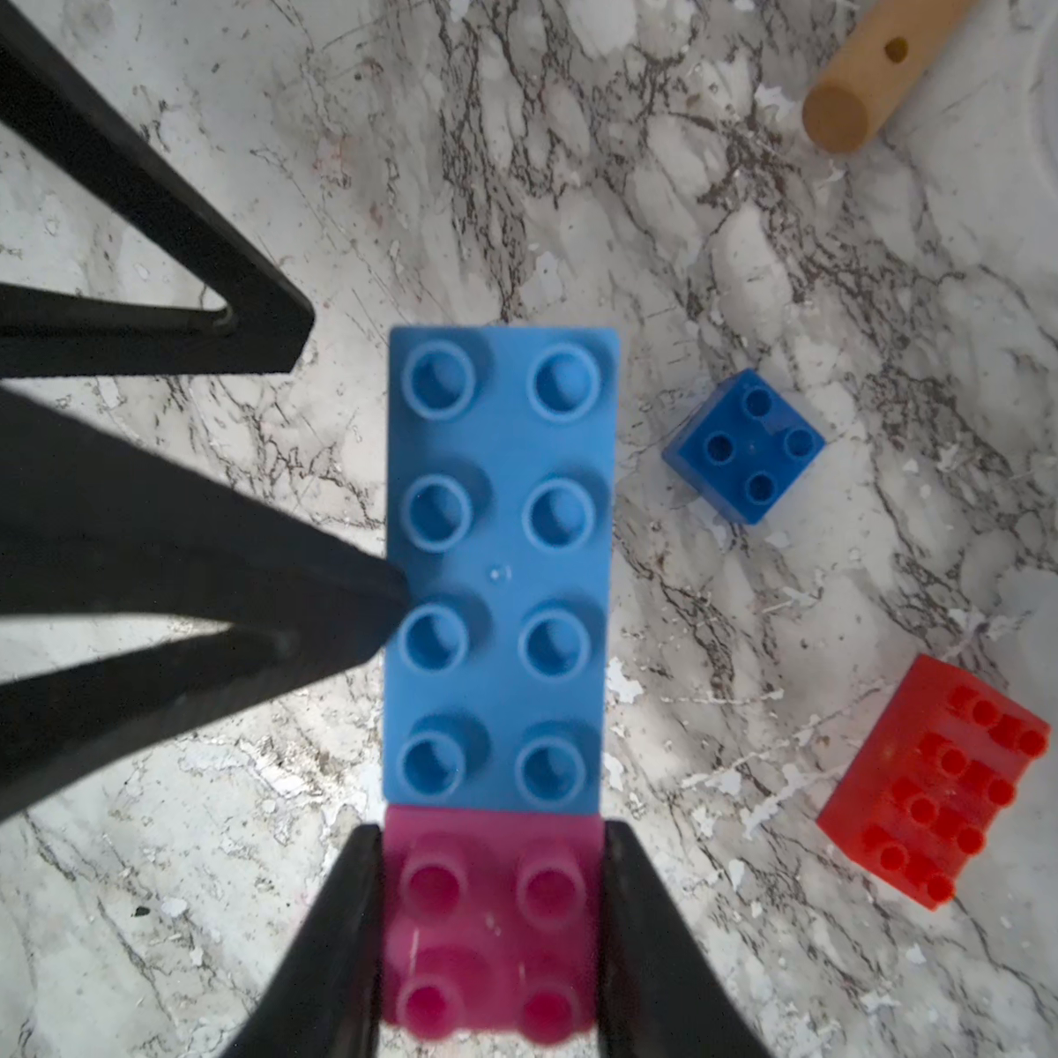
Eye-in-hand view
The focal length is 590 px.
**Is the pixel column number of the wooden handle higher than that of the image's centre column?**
Yes.

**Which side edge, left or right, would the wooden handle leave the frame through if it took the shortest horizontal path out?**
Right.

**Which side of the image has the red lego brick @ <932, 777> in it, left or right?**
Right.

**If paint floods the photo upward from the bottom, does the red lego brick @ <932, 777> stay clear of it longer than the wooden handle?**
No.

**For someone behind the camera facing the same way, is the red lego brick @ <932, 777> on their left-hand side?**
No.

